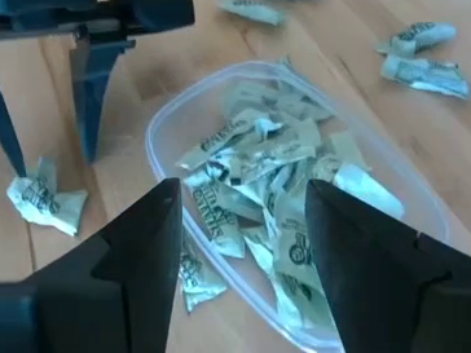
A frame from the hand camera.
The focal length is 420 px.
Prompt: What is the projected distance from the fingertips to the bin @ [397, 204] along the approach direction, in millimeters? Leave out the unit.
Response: 73

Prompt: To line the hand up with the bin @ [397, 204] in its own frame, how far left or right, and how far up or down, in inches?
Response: right: 3.1, down: 1.8

